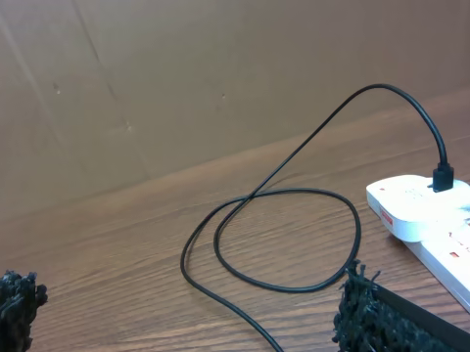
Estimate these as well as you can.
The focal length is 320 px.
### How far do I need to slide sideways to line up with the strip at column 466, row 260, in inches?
About 8.5 inches right, I think.

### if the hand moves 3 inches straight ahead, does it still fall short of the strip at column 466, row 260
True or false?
True

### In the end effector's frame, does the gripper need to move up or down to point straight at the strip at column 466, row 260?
The gripper should go down.

